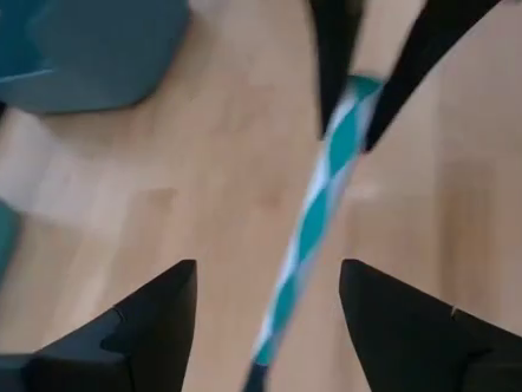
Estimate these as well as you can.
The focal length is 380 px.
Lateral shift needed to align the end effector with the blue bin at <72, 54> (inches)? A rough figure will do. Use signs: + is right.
-6
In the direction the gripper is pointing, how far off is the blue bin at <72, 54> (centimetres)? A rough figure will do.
24
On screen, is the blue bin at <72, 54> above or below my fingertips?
above
